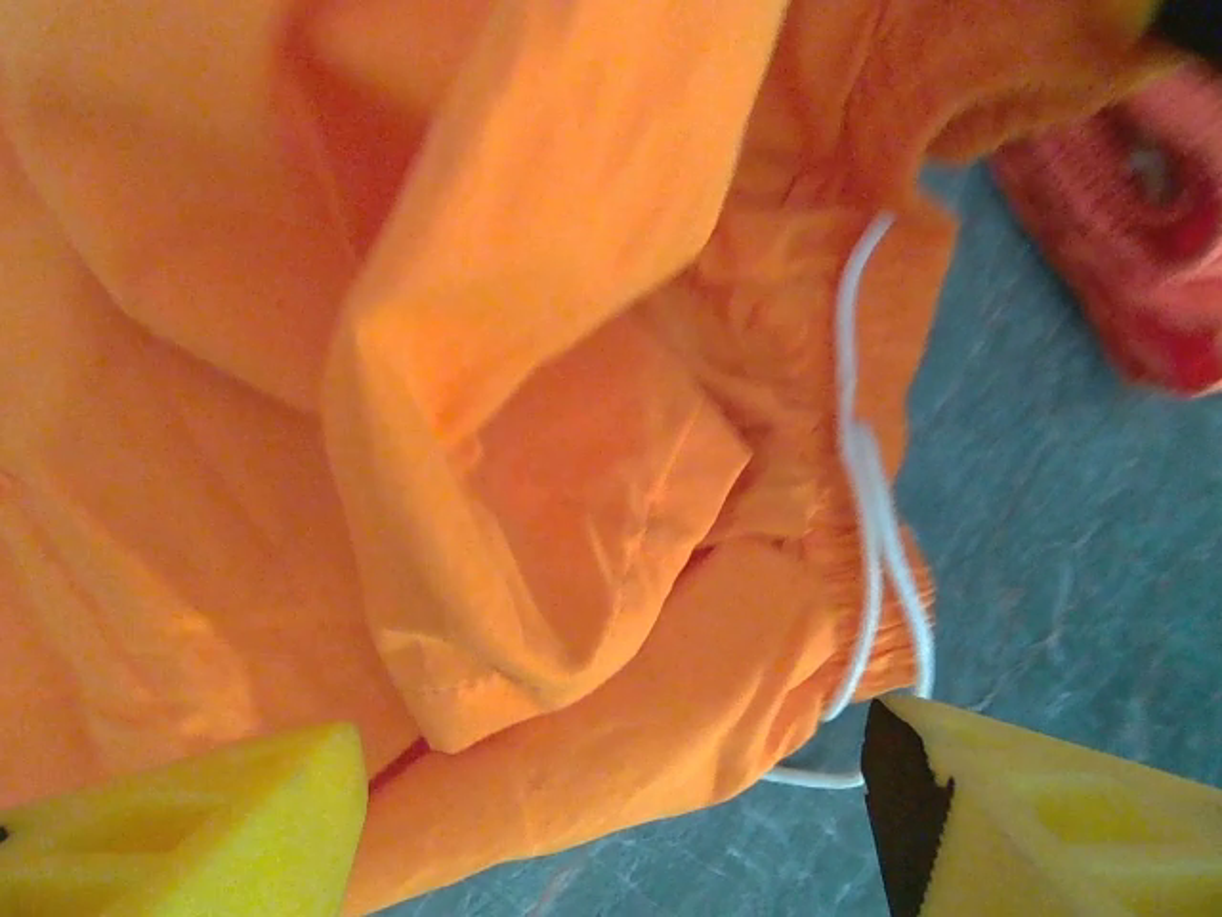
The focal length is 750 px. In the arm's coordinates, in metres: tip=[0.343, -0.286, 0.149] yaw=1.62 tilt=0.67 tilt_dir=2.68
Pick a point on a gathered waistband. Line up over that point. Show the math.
Gathered waistband: pixel (841, 631)
Going straight down, the gripper lands at: (484, 657)
Error right in the picture ≈ 0.104 m
Error up in the picture ≈ 0.000 m
Picture right, in the arm's axes = (cos(yaw), sin(yaw)) = (cos(1.62), sin(1.62)) = (-0.049, 0.999)
Picture up, in the arm's axes = (-sin(yaw), cos(yaw)) = (-0.999, -0.049)
Move = error right × picture right + error up × picture up = 0.104 × (-0.049, 0.999) + 0.000 × (-0.999, -0.049) = (-0.005, 0.104) m
Target = tip + move = (0.343, -0.286) + (-0.005, 0.104) = (0.338, -0.182) m
Distance to move = √((-0.005)² + 0.104²) = 0.104 m
Lined up already (within 0.02 m)? 0.104 ≥ 0.02, so no
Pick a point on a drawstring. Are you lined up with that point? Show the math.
Drawstring: pixel (869, 497)
Going straight down, the gripper lands at: (484, 657)
Error right in the picture ≈ 0.112 m
Error up in the picture ≈ 0.039 m
Picture right, in the arm's axes = (cos(yaw), sin(yaw)) = (cos(1.62), sin(1.62)) = (-0.049, 0.999)
Picture up, in the arm's axes = (-sin(yaw), cos(yaw)) = (-0.999, -0.049)
Move = error right × picture right + error up × picture up = 0.112 × (-0.049, 0.999) + 0.039 × (-0.999, -0.049) = (-0.044, 0.110) m
Target = tip + move = (0.343, -0.286) + (-0.044, 0.110) = (0.299, -0.176) m
Distance to move = √((-0.044)² + 0.110²) = 0.118 m
Lined up (within 0.02 m)? 0.118 ≥ 0.02, so no
